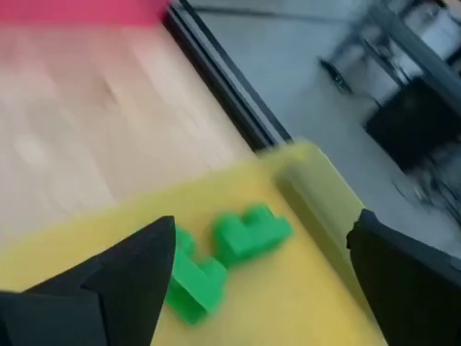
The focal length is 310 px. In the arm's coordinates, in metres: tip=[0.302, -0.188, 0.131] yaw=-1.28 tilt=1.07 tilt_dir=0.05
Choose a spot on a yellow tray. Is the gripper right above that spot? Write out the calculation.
Yellow tray: pixel (238, 280)
Going straight down, the gripper lands at: (165, 315)
Offset right in the image ~ 0.053 m
Offset up in the image ~ 0.031 m
Image right, in the arm's axes = (cos(yaw), sin(yaw)) = (cos(-1.28), sin(-1.28)) = (0.287, -0.958)
Image up, in the arm's axes = (-sin(yaw), cos(yaw)) = (0.958, 0.287)
Move = offset right * image right + offset up * image up = 0.053 * (0.287, -0.958) + 0.031 * (0.958, 0.287) = (0.045, -0.042) m
Target = tip + move = (0.302, -0.188) + (0.045, -0.042) = (0.347, -0.230) m
Length of the move = sqrt(0.045**2 + (-0.042)**2) = 0.062 m
Lined up (within 0.02 m)? 0.062 >= 0.02, so no
